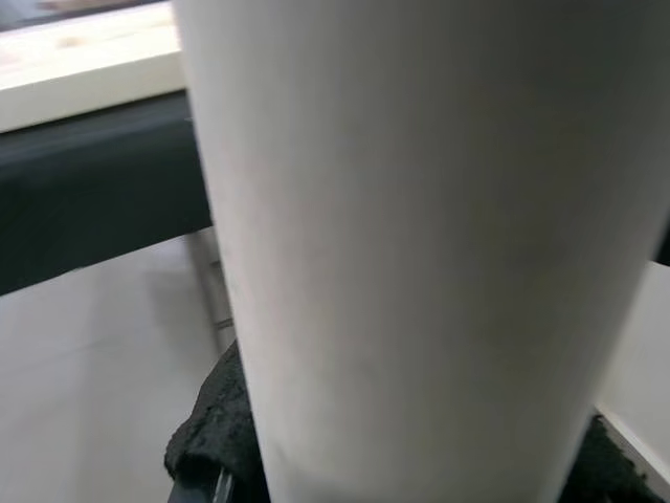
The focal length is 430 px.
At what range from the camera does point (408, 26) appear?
0.036m

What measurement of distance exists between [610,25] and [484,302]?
1.08 inches

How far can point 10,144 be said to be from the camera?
1.070ft

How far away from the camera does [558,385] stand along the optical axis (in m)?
0.053

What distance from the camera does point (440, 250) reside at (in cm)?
4.3

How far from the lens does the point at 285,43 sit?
3.9 centimetres

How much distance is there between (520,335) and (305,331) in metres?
0.025

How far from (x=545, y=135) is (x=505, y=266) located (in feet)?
0.043

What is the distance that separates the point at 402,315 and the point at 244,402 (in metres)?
0.033

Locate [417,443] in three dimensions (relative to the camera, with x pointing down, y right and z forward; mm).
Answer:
(25, 10, 55)

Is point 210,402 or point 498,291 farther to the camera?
point 210,402

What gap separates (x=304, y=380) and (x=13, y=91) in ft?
1.339

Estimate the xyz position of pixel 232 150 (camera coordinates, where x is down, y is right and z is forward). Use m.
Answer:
(-0.011, -0.012, 0.048)

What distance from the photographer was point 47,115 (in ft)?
1.154

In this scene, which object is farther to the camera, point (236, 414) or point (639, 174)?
point (236, 414)

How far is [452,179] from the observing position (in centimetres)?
4.0

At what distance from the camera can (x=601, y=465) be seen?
62 millimetres

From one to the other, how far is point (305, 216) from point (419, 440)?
3.3 centimetres

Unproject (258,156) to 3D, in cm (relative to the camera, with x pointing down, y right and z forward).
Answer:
(-1.0, -0.9, 4.6)

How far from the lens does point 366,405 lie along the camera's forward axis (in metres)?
0.054
